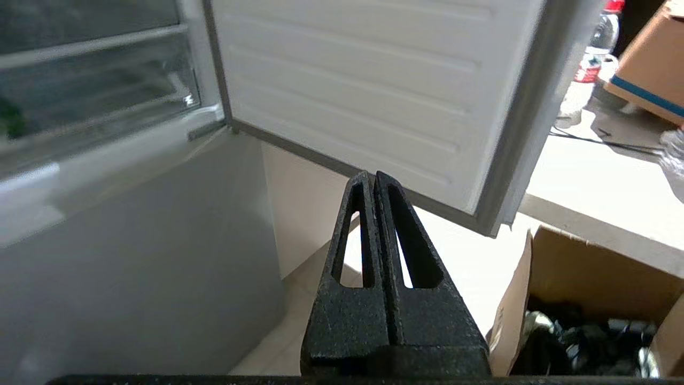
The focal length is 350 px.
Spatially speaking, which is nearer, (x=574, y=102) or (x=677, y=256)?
(x=677, y=256)

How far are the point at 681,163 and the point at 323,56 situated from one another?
23.29 inches

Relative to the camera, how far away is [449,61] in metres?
0.407

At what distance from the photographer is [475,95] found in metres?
0.401

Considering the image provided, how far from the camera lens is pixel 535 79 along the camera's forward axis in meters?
0.344

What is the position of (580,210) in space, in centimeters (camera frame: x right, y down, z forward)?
(32.5, 2.4, 46.3)

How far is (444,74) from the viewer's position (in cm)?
41.5

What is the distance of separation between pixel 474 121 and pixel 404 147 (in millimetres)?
110

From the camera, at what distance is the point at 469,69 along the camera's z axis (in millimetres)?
395

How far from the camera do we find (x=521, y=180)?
1.276 feet

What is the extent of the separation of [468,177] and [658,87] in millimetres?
475

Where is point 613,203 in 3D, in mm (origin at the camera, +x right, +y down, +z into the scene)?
(384, 14, 477)

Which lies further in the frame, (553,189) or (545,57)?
(553,189)

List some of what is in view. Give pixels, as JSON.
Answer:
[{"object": "cardboard box", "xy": [587, 299]}]

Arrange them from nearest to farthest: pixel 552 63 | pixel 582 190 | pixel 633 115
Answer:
pixel 552 63 < pixel 582 190 < pixel 633 115

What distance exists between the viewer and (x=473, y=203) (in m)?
0.449

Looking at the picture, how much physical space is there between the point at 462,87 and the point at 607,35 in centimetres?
47.9

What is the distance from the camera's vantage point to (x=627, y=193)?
1.632 ft
